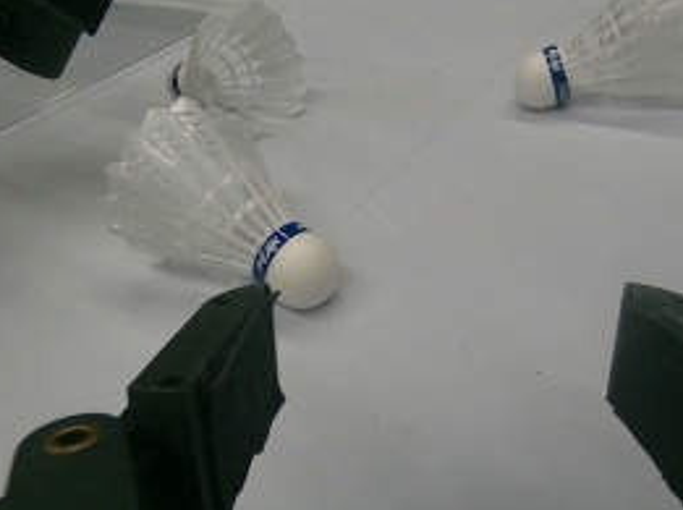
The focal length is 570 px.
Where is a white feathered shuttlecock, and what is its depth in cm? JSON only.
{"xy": [239, 74], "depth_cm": 30.1}
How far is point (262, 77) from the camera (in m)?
0.301
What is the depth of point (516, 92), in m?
0.274
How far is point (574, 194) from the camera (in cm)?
22.7
